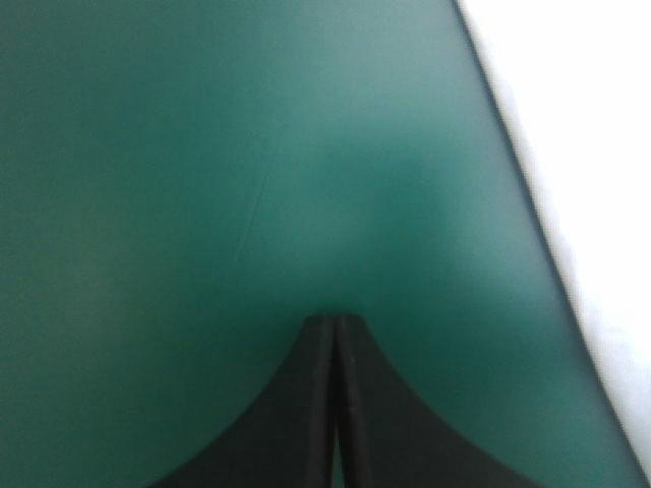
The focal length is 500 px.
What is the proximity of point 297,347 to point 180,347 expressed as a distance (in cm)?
3.2

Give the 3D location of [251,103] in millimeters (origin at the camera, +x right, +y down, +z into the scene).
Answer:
(-17, -28, 121)

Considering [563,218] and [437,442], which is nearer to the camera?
[437,442]

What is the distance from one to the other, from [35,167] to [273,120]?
5.8 centimetres

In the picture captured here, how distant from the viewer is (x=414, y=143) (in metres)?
0.118

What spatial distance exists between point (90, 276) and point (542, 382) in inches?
4.27

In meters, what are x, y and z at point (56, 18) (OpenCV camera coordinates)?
(-0.065, -0.049, 0.123)

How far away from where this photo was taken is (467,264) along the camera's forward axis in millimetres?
119

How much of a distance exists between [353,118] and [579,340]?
7.4 centimetres

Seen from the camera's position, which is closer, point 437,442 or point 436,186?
point 437,442

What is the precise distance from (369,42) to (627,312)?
83 mm

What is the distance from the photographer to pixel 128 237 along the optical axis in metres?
0.119

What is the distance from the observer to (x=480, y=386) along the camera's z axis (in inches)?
4.68

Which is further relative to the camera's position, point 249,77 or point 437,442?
point 249,77

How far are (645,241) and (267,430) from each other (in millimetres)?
88

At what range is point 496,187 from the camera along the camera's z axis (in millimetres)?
117

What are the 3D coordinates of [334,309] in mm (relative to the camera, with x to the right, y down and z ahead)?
(2, 21, 118)

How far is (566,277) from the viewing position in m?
0.114

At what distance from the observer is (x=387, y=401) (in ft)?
0.266

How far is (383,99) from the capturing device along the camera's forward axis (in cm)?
11.8

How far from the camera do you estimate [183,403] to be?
11.5 centimetres
